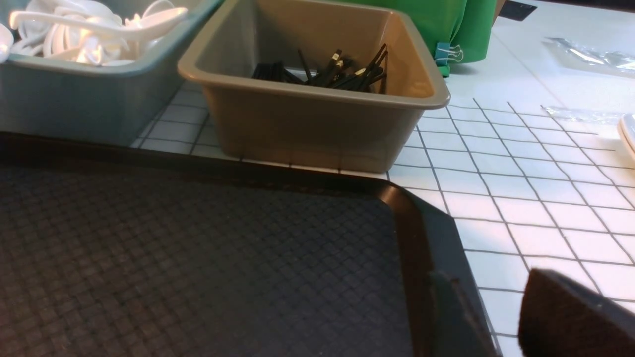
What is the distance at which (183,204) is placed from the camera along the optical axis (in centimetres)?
35.4

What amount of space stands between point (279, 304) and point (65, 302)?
125mm

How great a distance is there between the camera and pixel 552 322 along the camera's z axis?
9.6 cm

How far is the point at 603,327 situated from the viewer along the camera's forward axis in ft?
0.281

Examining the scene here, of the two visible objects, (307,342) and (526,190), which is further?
(526,190)

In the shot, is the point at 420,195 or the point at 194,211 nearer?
the point at 194,211

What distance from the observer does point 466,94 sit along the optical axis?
2.037 feet

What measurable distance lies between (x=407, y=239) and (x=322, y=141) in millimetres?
124

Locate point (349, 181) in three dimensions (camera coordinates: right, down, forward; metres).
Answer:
(0.020, -0.004, 0.389)

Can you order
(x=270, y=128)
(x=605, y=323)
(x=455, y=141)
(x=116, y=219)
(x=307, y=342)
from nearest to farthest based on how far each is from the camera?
(x=605, y=323)
(x=307, y=342)
(x=116, y=219)
(x=270, y=128)
(x=455, y=141)

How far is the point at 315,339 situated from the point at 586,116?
52.0 centimetres

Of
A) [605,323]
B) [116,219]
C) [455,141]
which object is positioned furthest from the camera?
[455,141]

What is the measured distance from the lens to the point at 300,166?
433 mm

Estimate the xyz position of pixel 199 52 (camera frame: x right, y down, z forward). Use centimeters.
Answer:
(-11.2, -11.8, 39.5)

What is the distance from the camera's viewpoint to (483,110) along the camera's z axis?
23.02 inches

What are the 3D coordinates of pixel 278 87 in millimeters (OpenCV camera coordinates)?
(-38, -79, 356)

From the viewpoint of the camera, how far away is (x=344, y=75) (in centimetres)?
56.3

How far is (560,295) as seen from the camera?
9.5 cm

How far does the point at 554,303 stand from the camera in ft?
0.312

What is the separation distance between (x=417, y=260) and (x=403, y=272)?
0.046 ft

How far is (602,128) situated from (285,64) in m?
0.420

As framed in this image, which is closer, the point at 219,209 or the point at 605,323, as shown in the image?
the point at 605,323

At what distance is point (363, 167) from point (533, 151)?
207mm
